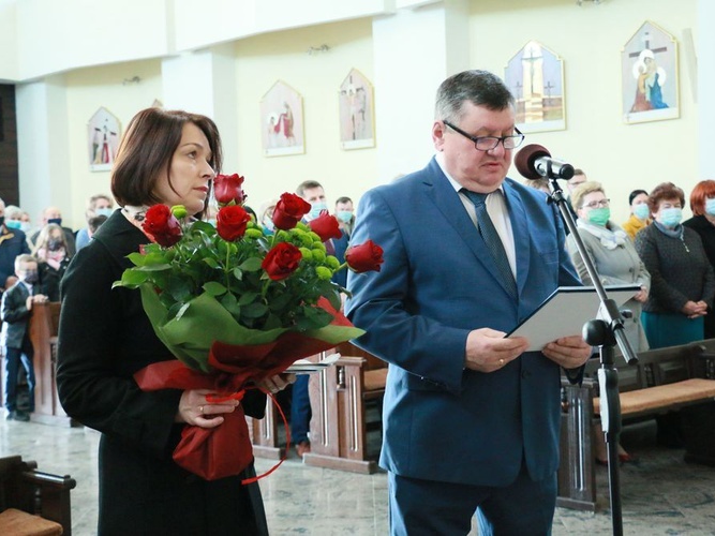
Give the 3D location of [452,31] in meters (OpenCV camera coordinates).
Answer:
(0.98, -2.43, 10.66)

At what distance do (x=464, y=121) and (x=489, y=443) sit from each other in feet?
2.50

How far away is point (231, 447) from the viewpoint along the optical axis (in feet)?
6.43

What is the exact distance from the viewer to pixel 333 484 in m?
5.81

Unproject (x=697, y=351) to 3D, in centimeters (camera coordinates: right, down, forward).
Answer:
(201, 49, 613)

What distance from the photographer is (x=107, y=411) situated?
1995 mm

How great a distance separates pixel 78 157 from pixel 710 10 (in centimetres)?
955

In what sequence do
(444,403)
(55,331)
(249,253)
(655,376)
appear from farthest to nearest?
(55,331) → (655,376) → (444,403) → (249,253)

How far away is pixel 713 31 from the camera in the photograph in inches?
343

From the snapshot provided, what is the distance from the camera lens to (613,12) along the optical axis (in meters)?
9.93

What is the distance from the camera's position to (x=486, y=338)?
233 cm

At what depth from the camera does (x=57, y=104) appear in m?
15.0

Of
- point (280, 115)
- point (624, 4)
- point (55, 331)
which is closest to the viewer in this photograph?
point (55, 331)

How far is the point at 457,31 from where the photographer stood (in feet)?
35.2

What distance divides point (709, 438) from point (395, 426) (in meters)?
3.96

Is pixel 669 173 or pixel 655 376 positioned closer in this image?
pixel 655 376

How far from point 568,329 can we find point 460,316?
10.0 inches

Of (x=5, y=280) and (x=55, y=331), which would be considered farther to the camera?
(x=5, y=280)

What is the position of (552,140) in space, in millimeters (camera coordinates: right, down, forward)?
(1958, -1275, 10414)

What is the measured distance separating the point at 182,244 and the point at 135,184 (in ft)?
1.10

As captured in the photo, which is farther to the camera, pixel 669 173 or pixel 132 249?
pixel 669 173

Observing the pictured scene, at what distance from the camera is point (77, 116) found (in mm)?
15125

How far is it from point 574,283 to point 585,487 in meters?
2.58
